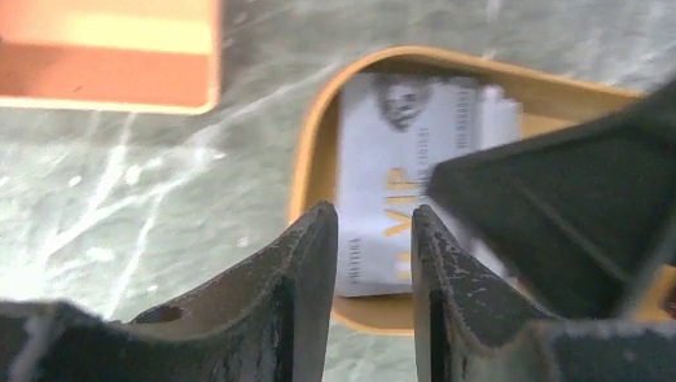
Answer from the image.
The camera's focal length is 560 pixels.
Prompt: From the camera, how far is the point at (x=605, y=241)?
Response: 145 millimeters.

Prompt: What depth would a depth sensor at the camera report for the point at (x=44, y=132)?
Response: 211 millimeters.

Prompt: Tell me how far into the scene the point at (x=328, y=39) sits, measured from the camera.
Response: The camera is 223 millimeters from the point at (x=328, y=39).

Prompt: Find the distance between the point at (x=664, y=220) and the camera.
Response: Estimated at 130 millimeters.

